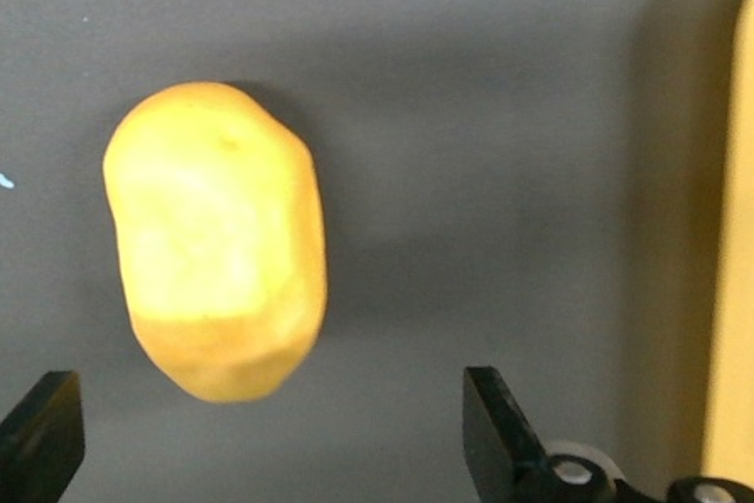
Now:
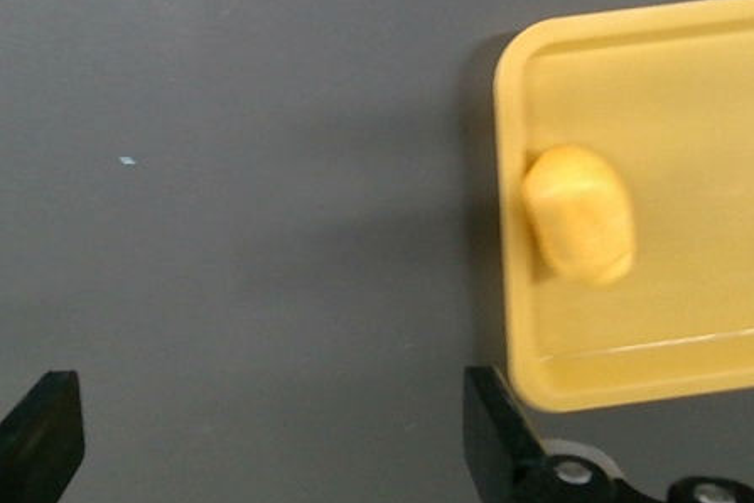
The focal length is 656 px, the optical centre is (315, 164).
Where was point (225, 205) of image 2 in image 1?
hidden
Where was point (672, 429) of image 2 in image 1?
out of view
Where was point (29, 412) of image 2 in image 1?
on the gripper
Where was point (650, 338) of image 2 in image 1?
out of view
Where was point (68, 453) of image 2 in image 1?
on the gripper
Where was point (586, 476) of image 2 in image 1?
on the gripper
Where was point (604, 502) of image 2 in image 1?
on the gripper
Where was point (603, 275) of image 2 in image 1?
out of view
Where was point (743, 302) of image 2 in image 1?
out of view
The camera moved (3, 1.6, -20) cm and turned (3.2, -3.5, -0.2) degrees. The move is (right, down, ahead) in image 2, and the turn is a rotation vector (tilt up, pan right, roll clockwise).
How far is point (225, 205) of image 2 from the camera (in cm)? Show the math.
Match in image 1: hidden, so can't triangulate
Estimated depth ≈ 42.7 cm
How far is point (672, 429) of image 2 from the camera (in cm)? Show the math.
Match in image 1: out of view, so can't triangulate
Estimated depth ≈ 47.7 cm
